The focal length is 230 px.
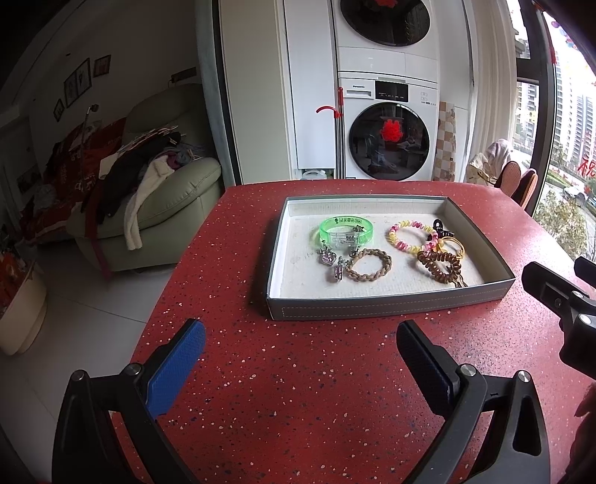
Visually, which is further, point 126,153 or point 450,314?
point 126,153

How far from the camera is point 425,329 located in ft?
0.651

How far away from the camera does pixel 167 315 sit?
23.8 cm

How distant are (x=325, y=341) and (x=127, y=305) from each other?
1230 millimetres

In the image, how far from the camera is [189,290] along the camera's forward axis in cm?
26.9

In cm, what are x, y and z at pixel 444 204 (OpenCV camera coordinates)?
(25.6, -8.9, 34.7)

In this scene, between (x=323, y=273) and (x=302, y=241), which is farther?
(x=302, y=241)

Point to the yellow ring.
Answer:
[453, 248]

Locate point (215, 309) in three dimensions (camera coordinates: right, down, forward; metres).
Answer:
(-0.097, 0.062, 0.244)

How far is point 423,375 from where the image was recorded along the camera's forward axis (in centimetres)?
6.9

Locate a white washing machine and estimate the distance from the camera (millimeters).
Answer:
[389,130], 1093 millimeters

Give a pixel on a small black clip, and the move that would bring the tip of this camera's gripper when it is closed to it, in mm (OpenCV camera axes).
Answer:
(440, 227), offset (207, -75, 164)

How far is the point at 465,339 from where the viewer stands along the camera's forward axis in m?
0.179

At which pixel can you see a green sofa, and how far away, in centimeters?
(164, 209), 81.2 centimeters

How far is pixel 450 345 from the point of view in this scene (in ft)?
0.585

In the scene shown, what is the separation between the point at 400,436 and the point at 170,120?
5.514ft

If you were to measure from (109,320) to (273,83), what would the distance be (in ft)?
4.657

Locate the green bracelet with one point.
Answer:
(346, 232)

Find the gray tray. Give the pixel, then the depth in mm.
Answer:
(387,303), 199 mm

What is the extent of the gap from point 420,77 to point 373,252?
1.266 m

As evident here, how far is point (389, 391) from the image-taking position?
6.16 inches

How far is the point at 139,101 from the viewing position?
1.391 metres

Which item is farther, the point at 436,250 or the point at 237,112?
the point at 237,112
